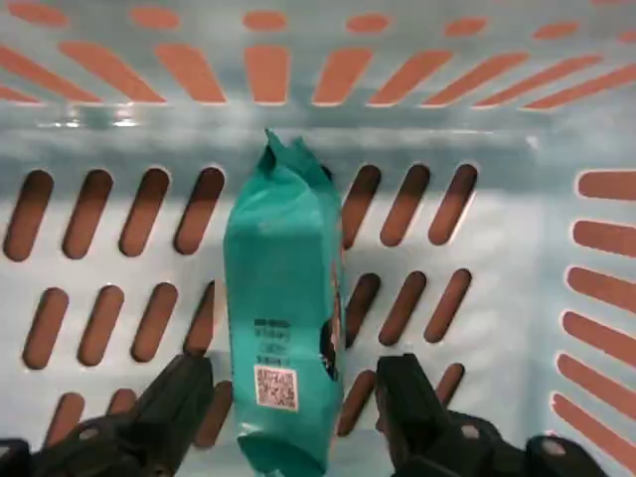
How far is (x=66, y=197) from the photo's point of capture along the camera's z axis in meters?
0.15

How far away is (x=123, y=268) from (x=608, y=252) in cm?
18.9

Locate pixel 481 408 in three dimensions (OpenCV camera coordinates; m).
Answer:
(0.081, 0.084, 0.192)

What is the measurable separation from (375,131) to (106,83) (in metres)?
0.10

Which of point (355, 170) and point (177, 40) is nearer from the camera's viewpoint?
point (177, 40)

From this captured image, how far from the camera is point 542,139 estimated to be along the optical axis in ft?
0.53

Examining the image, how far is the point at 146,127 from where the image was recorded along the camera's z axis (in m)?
0.15

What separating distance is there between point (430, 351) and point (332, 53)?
14.3 cm

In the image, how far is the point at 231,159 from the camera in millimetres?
155

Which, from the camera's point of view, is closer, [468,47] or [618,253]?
[468,47]

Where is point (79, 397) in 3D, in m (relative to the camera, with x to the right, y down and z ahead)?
(-0.105, 0.067, 0.165)

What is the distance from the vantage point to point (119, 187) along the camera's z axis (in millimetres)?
152

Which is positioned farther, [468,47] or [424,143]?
[424,143]

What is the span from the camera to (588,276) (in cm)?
15.0

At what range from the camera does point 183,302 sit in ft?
0.54

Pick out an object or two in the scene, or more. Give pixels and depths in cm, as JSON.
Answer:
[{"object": "potato chips", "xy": [283, 318], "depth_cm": 12.3}, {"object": "light blue basket", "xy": [447, 130], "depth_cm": 16.2}]

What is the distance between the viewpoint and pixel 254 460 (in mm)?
131

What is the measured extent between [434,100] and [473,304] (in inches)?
3.81
